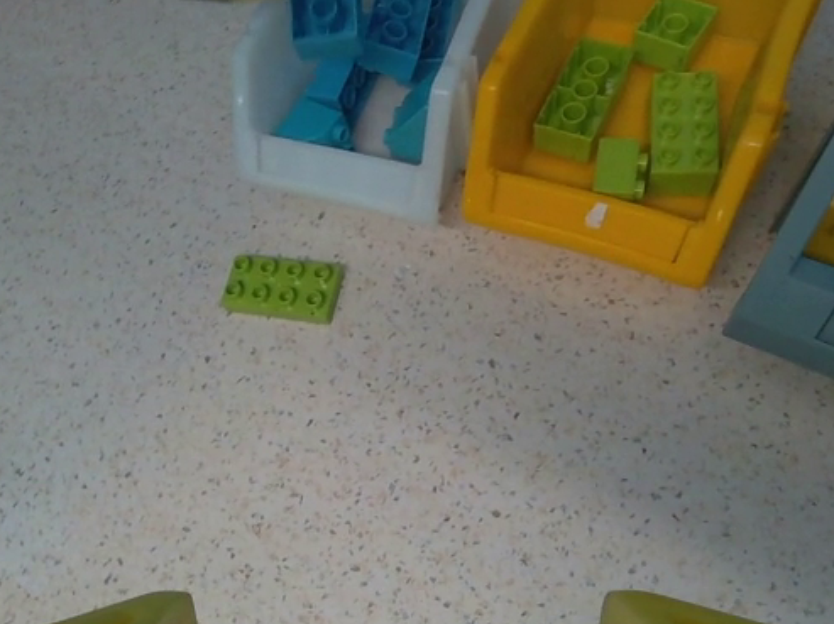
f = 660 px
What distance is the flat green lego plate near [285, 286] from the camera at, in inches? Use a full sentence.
Along the camera's viewing axis, the flat green lego plate near [285, 286] is 14.2 in out.
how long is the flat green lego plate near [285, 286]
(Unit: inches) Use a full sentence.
Along its longest axis, the flat green lego plate near [285, 286] measures 2.5 in.
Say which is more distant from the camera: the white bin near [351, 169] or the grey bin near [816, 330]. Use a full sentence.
Comparing the white bin near [351, 169] with the grey bin near [816, 330], the object at greater depth is the white bin.
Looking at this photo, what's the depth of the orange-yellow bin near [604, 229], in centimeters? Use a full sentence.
The z-distance from the camera to the orange-yellow bin near [604, 229] is 30.5 cm.
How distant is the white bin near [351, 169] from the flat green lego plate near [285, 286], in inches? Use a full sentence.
The distance from the flat green lego plate near [285, 286] to the white bin near [351, 169] is 2.8 in.
